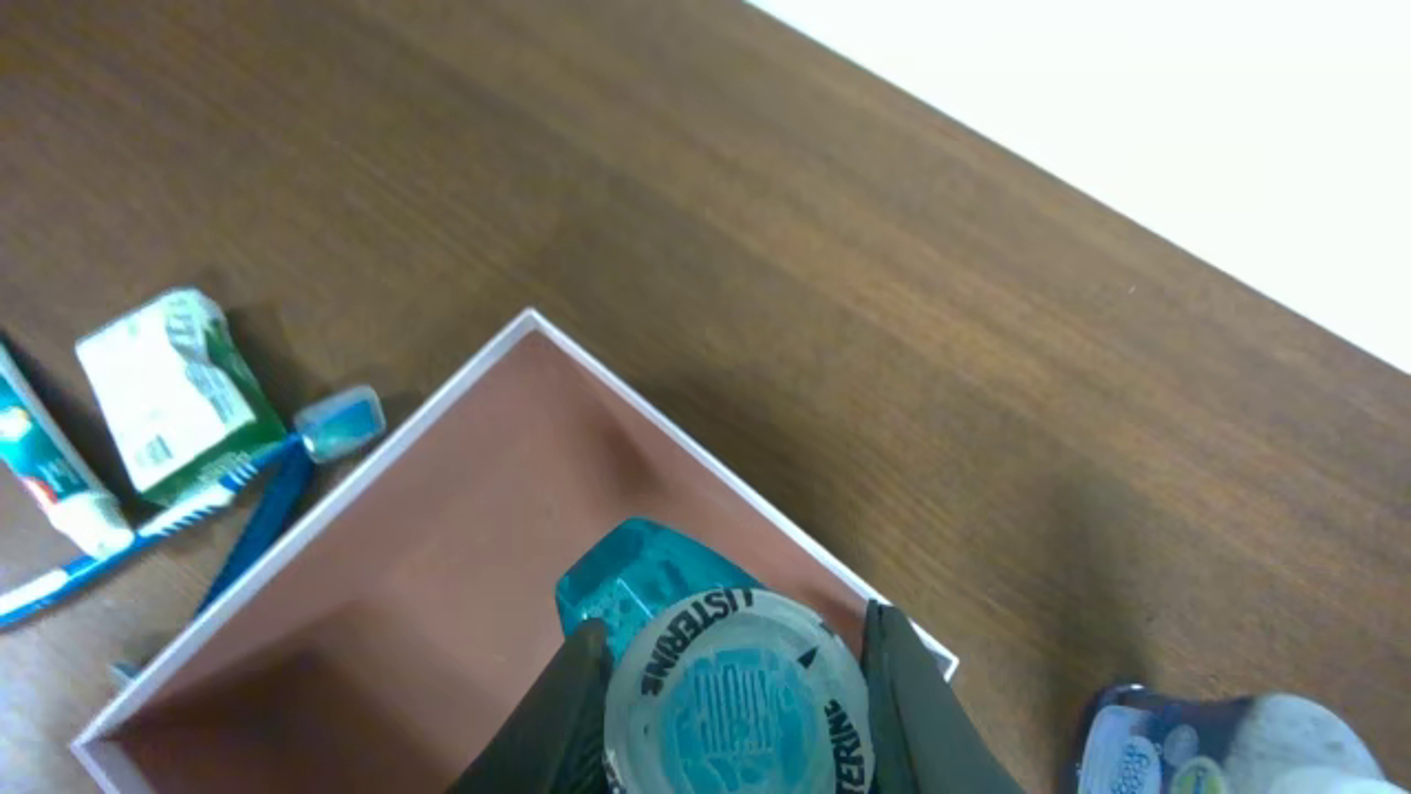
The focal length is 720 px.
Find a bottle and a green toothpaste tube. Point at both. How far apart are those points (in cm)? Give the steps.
Bottle: pixel (1246, 746), depth ~ 22.4 cm
Green toothpaste tube: pixel (47, 464), depth ~ 30.0 cm
Offset across the image ~ 45.6 cm
Depth offset = 30.0 - 22.4 = 7.6 cm
Straight-line distance = sqrt(offset across the image**2 + depth offset**2) = sqrt(45.6**2 + 7.6**2) = 46.2 cm
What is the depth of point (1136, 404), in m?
0.37
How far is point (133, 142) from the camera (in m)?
0.39
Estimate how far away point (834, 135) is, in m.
0.42
